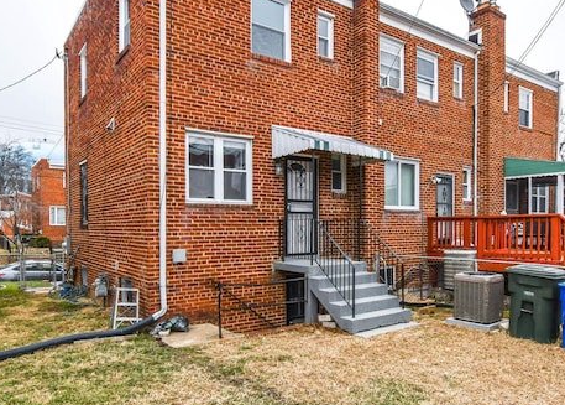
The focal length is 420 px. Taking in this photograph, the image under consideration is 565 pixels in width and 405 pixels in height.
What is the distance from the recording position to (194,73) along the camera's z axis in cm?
780

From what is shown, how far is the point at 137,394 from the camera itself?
4.41m

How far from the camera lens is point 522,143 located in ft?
49.2

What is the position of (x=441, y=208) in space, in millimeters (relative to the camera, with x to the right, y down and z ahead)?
(4744, 190, 12450)

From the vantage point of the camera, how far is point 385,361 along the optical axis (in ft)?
18.5

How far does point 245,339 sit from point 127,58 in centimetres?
578

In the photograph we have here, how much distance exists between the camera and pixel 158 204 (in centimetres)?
727

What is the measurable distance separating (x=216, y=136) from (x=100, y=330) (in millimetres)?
4114

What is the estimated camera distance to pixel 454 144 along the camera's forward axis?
41.7 feet

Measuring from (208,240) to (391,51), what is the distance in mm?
7383

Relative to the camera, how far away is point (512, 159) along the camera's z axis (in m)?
13.9

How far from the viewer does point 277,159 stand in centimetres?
869

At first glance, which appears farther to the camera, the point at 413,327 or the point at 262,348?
the point at 413,327

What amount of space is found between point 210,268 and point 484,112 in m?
10.5

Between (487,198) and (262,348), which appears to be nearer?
(262,348)

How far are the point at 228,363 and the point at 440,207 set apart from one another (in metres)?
9.05

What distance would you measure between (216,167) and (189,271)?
6.63 feet

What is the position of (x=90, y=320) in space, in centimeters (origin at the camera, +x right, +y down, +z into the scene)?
(-386, 237, 835)

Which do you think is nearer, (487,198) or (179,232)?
(179,232)

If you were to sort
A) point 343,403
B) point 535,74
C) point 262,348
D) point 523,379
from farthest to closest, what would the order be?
point 535,74, point 262,348, point 523,379, point 343,403

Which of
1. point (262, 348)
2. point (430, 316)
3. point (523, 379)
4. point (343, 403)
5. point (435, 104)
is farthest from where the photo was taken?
point (435, 104)

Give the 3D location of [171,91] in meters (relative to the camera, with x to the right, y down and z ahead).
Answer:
(-2.00, -1.99, 7.52)

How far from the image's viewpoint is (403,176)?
1141 cm
